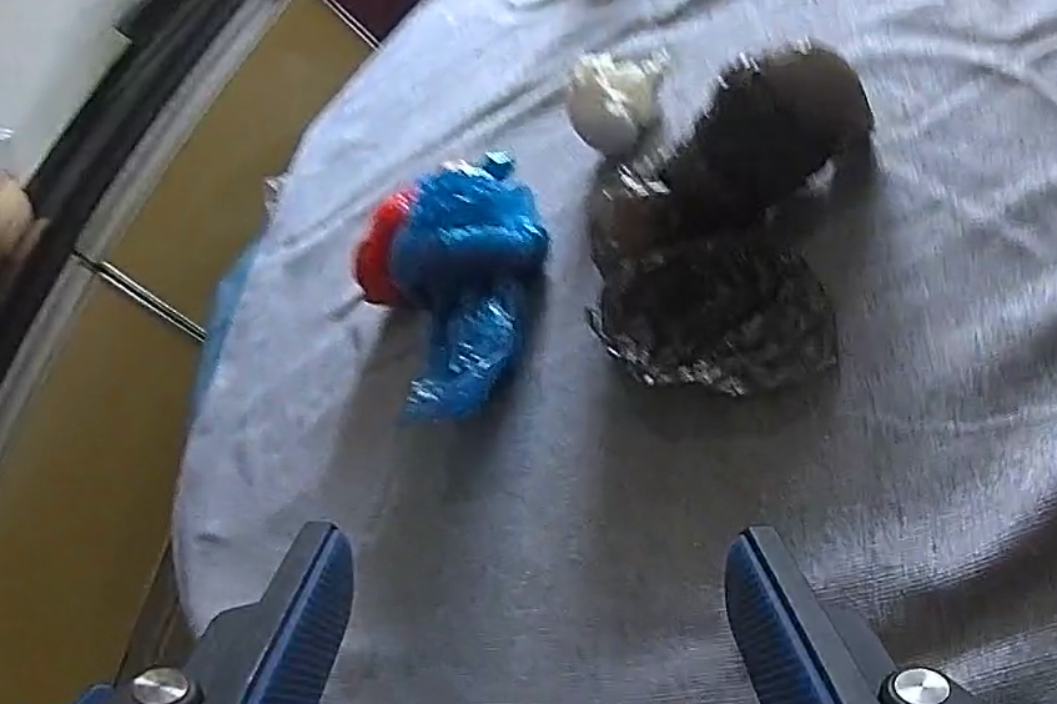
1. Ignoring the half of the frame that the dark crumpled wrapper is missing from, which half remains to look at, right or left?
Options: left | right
right
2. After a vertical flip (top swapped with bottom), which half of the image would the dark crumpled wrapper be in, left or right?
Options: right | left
right
